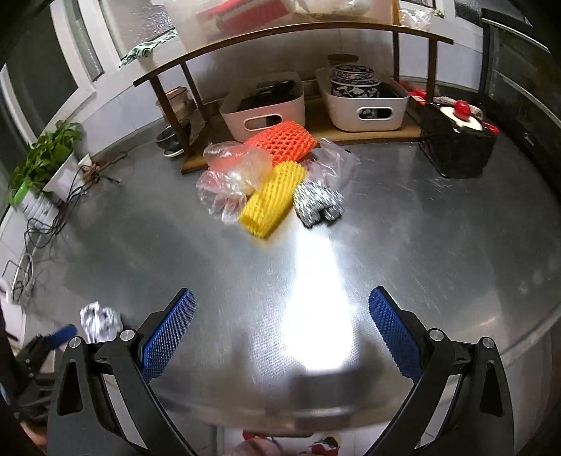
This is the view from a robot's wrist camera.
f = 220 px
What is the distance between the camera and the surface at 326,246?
about 21.3 centimeters

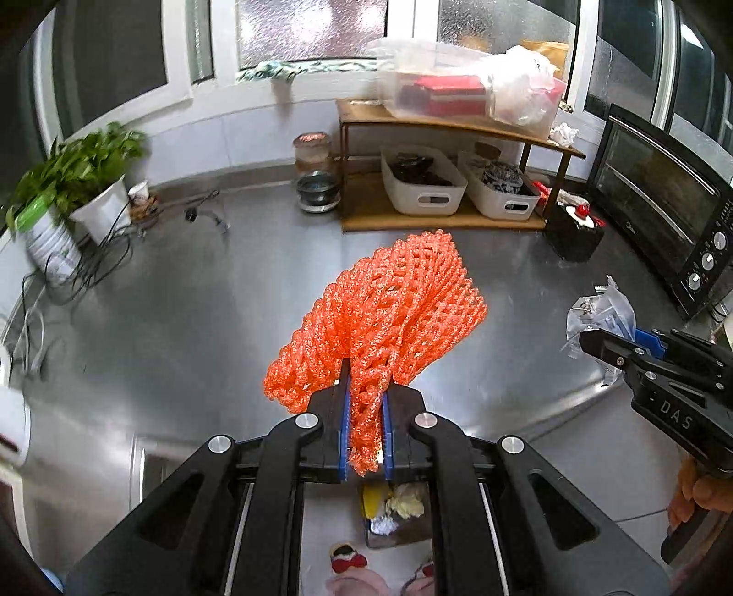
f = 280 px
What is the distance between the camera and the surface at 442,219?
about 48.8 centimeters

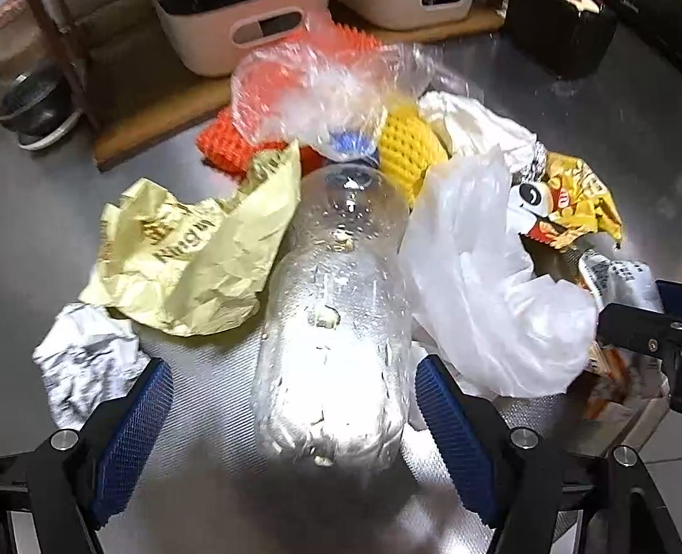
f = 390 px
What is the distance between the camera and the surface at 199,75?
about 27.4 centimeters

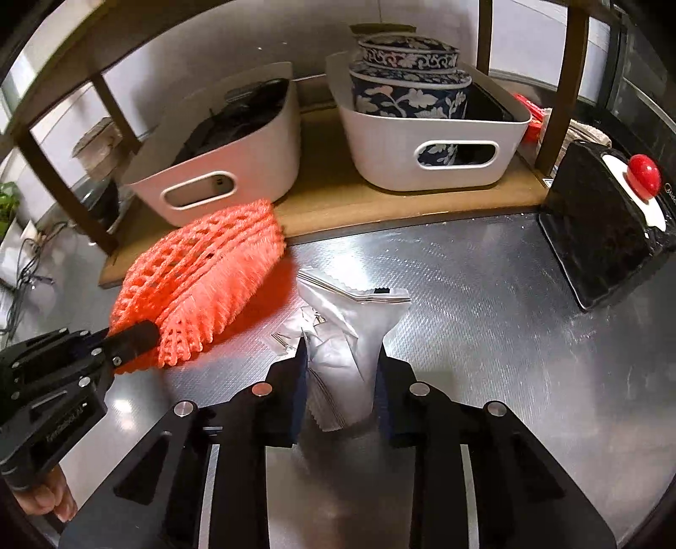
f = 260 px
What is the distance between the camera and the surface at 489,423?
about 5.6 centimeters

